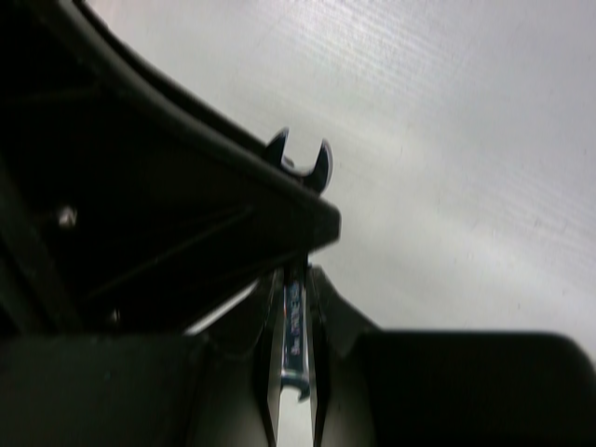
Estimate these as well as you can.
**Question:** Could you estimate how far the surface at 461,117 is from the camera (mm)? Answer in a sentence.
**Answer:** From where the picture was taken, the surface at 461,117 is about 235 millimeters away.

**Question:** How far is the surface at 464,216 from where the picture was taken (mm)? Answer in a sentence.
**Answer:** The distance between the lens and the surface at 464,216 is 244 millimeters.

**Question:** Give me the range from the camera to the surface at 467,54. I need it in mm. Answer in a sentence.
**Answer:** The camera sees the surface at 467,54 at a depth of 228 millimeters.

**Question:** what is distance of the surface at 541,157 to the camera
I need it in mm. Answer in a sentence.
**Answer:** The distance from the camera to the surface at 541,157 is 226 millimeters.

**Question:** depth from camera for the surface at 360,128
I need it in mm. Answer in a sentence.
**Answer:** The surface at 360,128 sits 253 millimeters from the camera.

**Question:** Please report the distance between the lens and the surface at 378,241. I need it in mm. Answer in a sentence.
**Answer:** The camera depth at the surface at 378,241 is 263 millimeters.

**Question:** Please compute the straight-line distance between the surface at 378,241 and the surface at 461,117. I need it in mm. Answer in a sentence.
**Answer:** The real-world distance between the surface at 378,241 and the surface at 461,117 is approximately 98 millimeters.

